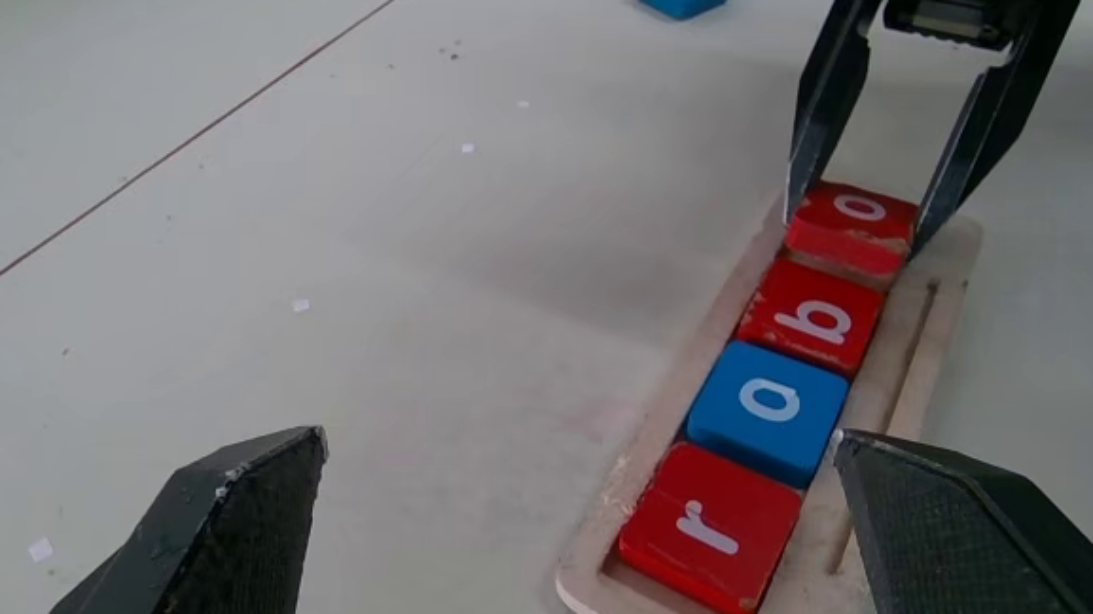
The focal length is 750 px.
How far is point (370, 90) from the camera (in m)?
0.31
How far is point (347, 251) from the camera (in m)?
0.24
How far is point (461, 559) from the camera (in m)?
0.17
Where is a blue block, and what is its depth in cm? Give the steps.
Location: (766, 408)
Endpoints: (702, 386), (829, 437)
Size in pixels = √((829 − 702)² + (437 − 386)²) = 137 px
Physical size ≈ 3.2 cm
Depth = focal length × physical size ÷ size in pixels = 750 × 3.2 ÷ 137 = 17.5 cm
